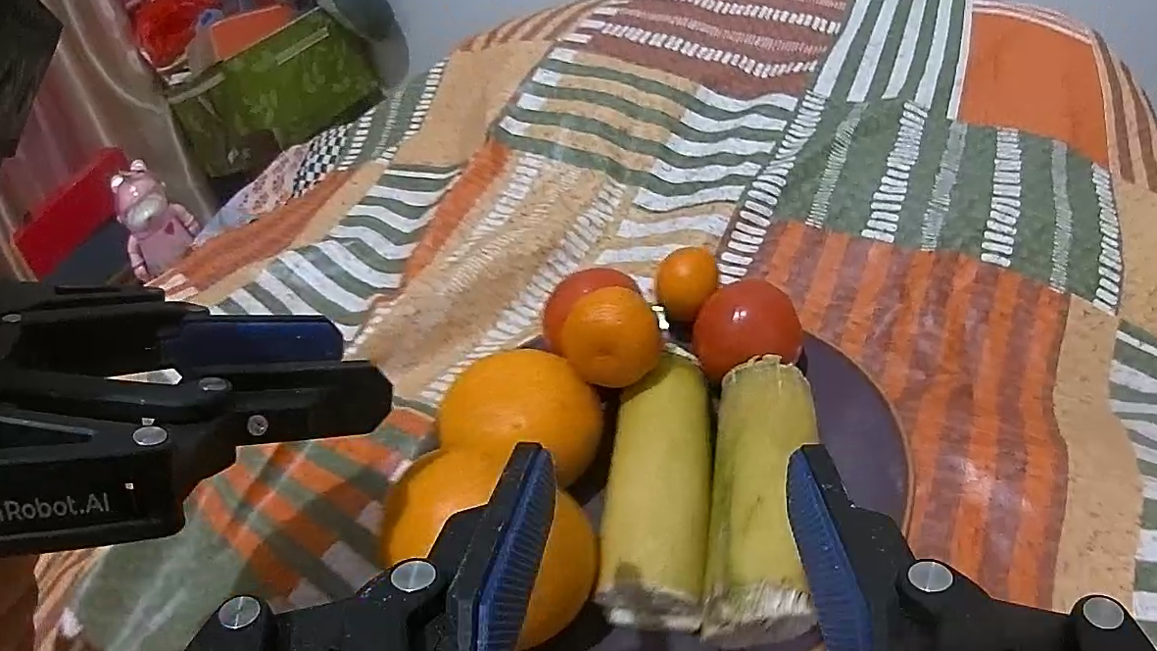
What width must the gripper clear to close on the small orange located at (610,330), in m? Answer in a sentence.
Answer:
The real-world width of the small orange located at (610,330) is close to 0.036 m.
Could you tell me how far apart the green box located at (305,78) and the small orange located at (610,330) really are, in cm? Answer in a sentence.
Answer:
The distance separating the green box located at (305,78) and the small orange located at (610,330) is roughly 145.3 cm.
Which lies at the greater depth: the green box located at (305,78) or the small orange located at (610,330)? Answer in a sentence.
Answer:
Comparing the green box located at (305,78) with the small orange located at (610,330), the object at greater depth is the green box.
